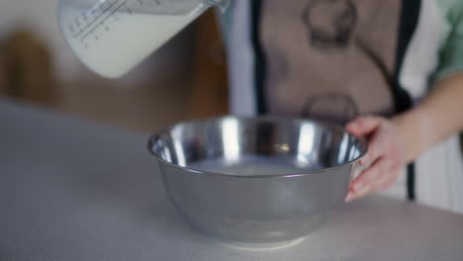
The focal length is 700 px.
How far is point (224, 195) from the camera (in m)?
0.753
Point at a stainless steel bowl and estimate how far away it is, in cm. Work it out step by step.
Position in the image: (256, 176)
Opposite edges: (161, 172), (351, 174)
Apparent size = sqrt((351 - 161)**2 + (174 - 172)**2) = 190 px
Actual size ~ 21.4 cm
Distance from the camera = focal length * actual size / apparent size = 700 * 21.4 / 190 = 78.8 cm
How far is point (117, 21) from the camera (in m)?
0.804
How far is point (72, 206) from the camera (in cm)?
93.3
